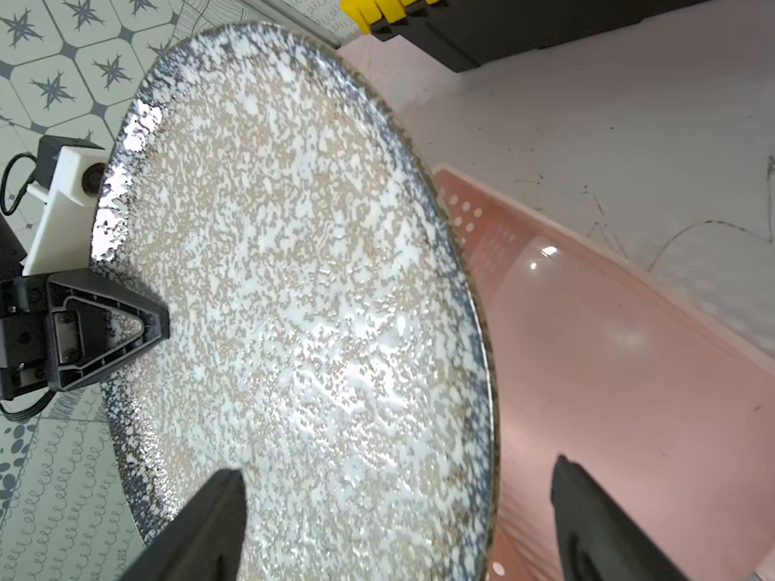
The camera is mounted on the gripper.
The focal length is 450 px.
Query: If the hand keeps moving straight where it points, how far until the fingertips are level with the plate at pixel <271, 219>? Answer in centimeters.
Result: approx. 10.5 centimeters
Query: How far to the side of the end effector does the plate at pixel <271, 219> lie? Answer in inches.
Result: left: 2.0 inches
